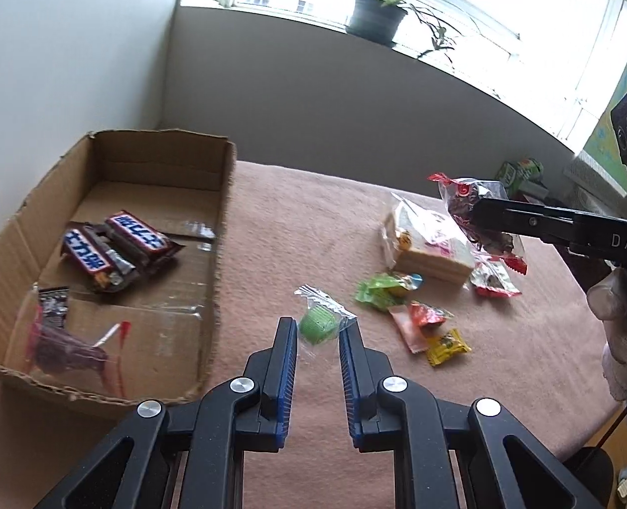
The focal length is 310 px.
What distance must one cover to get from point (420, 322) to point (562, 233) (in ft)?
0.56

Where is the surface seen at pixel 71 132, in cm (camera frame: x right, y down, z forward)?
(-32.5, -16.1, 29.0)

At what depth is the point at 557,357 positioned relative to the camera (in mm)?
275

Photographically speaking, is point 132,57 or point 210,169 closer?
point 210,169

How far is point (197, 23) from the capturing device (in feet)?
1.77

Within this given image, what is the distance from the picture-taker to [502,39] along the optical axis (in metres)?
1.19

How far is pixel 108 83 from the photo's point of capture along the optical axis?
352 mm

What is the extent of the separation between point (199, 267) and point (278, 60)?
63.1cm

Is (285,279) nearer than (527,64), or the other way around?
(285,279)

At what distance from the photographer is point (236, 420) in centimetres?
6.9

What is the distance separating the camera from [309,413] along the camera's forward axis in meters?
0.18

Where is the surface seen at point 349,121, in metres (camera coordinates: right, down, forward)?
(0.098, -0.365, 0.783)

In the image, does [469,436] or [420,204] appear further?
[420,204]

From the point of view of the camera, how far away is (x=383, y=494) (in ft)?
0.49

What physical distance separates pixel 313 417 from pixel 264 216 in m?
0.21

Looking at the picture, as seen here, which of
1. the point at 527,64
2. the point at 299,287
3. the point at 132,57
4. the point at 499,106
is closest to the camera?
the point at 299,287

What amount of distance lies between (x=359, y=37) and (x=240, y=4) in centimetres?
89.4

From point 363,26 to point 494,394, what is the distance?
0.81 m

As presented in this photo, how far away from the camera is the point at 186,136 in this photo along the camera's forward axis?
0.913 feet

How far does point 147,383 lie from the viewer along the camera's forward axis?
0.16m

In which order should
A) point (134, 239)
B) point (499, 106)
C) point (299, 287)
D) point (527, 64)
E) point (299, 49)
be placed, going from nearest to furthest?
1. point (134, 239)
2. point (299, 287)
3. point (299, 49)
4. point (499, 106)
5. point (527, 64)

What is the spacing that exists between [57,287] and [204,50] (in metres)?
0.68

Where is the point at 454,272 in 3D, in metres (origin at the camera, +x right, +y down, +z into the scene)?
(0.155, 0.021, 0.312)
